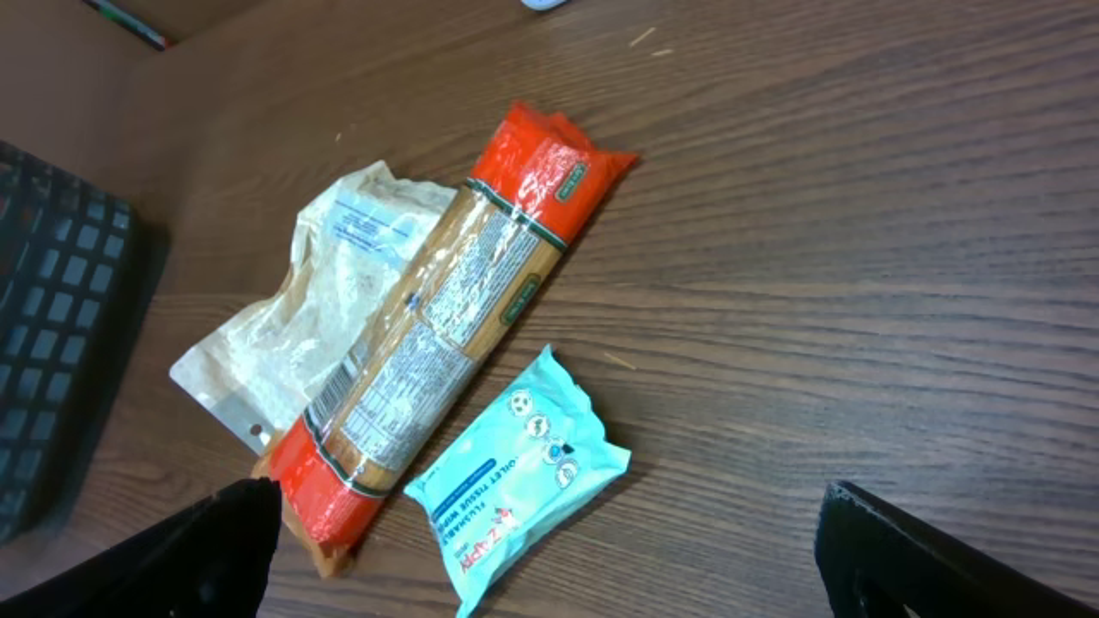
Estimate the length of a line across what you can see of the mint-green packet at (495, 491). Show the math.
Physical size: about 10.6 cm
Edge pixels: (440, 543), (590, 404)
Size in the image = sqrt((590 - 440)^2 + (543 - 404)^2) = 205 px
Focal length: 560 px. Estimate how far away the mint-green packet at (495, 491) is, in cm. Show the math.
Distance = focal length * physical size / size in the image = 560 * 10.6 / 205 = 29.0 cm
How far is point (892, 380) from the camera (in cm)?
23.0
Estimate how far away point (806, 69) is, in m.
0.290
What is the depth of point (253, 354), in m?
0.403
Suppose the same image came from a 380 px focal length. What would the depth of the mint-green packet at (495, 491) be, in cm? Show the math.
Distance = focal length * physical size / size in the image = 380 * 10.6 / 205 = 19.6 cm
